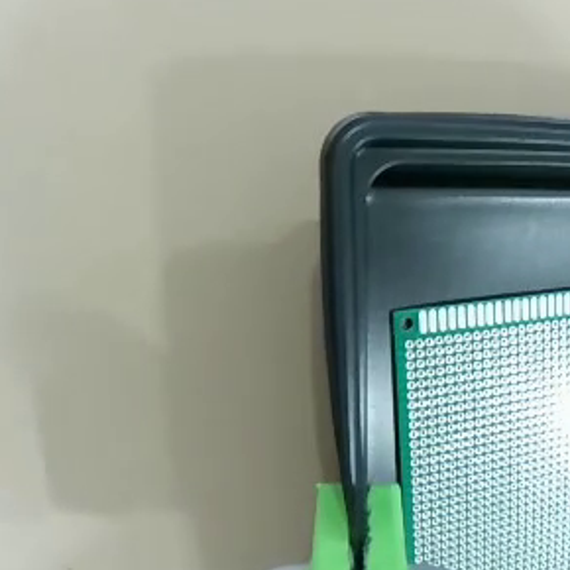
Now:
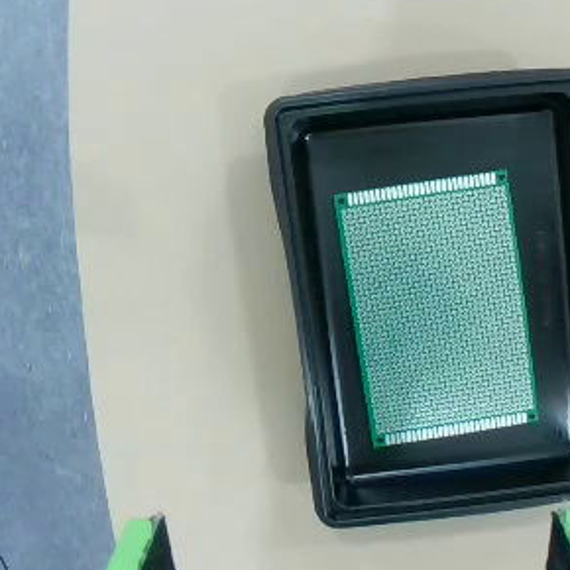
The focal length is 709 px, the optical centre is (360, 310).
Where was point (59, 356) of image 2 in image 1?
out of view
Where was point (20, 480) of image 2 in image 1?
out of view
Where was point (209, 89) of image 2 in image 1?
[159, 84]
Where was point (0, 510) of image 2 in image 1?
out of view
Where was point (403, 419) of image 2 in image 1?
out of view
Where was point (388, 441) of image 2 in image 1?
out of view
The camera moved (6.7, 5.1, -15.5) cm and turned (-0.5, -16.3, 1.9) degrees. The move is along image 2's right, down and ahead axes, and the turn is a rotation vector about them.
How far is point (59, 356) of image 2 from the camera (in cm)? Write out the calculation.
In image 1: out of view, so can't triangulate
Depth by eye ≈ 121.5 cm
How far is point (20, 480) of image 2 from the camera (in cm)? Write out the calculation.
In image 1: out of view, so can't triangulate
Depth by eye ≈ 125.2 cm
